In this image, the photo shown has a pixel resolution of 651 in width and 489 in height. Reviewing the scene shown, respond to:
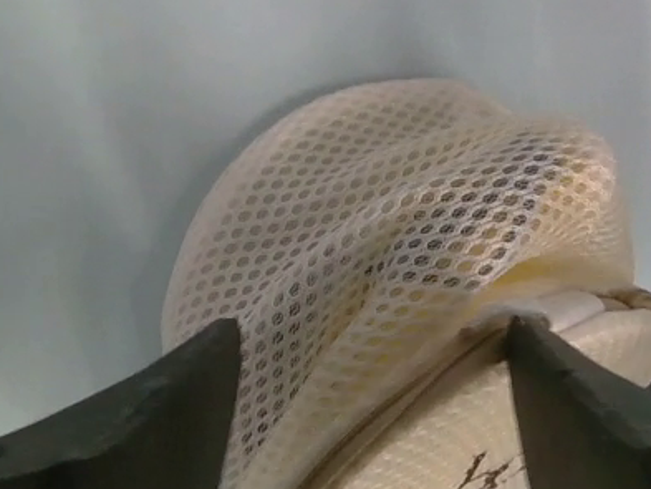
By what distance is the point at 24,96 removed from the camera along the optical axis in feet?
0.527

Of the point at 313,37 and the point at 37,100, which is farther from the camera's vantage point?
the point at 313,37

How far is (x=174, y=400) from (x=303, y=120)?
102mm

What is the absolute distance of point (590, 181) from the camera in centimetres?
13.9

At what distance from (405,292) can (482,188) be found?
29mm

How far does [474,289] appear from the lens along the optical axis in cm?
12.8

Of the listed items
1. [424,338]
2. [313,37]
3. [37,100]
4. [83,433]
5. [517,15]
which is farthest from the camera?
[517,15]

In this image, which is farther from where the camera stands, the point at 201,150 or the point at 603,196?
the point at 201,150

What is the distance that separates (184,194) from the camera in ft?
0.611

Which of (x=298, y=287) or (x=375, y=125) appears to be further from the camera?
(x=375, y=125)

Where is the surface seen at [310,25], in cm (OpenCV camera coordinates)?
(-0.4, -6.5, 19.2)

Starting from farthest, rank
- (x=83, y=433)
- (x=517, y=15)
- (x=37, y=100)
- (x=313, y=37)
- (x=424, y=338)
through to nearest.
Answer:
(x=517, y=15)
(x=313, y=37)
(x=37, y=100)
(x=424, y=338)
(x=83, y=433)

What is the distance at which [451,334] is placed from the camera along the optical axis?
0.131m

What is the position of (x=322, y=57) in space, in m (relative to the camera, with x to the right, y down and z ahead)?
(-0.001, -0.057, 0.197)

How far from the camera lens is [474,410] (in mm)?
138

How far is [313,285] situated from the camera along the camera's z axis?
145 mm

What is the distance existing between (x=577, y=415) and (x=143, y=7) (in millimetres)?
141

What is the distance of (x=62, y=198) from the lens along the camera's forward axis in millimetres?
170

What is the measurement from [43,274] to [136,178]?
34 mm

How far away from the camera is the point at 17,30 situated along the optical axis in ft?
0.513

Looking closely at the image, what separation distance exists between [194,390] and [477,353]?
0.190 feet

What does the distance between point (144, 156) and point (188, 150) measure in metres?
0.012

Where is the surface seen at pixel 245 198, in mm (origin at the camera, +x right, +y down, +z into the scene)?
(-21, -13, 175)
